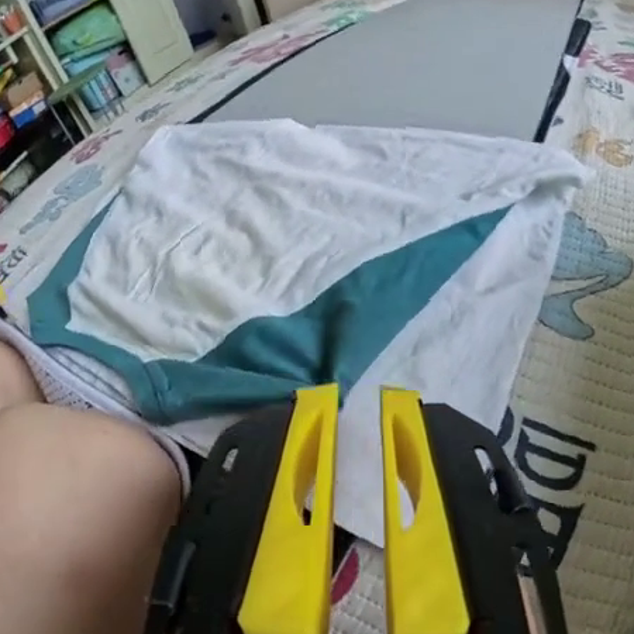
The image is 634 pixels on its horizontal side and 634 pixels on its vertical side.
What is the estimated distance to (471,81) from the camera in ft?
1.424

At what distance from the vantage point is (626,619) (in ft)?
0.403

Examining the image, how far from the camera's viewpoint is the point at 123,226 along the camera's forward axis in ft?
1.352

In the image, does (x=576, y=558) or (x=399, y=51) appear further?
(x=399, y=51)

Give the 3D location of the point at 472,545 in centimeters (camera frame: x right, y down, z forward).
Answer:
(2.9, 4.2, 6.3)

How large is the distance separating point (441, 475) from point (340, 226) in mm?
243

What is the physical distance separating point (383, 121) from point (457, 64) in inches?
7.90

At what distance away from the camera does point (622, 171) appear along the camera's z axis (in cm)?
31.0

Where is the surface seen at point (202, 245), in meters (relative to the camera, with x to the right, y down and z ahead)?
(-0.097, -0.062, 0.336)

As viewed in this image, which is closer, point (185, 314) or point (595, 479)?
point (595, 479)

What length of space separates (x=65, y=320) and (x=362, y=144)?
1.043 feet

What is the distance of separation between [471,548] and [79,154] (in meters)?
0.939

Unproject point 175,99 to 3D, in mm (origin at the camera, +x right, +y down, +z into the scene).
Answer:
(-288, -445, 741)

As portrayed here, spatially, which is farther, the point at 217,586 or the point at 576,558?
the point at 576,558

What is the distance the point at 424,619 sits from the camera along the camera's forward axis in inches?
1.99

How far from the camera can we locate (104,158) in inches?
25.71

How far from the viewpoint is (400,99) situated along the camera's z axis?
1.402 feet

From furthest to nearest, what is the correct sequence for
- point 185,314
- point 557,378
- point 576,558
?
point 185,314 > point 557,378 > point 576,558

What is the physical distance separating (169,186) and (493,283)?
361 mm

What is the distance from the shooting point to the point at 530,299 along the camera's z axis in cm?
24.0

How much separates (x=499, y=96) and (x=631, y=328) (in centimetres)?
31.5

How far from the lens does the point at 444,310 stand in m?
0.236

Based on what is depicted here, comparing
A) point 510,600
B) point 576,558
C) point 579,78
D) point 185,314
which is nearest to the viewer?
point 510,600
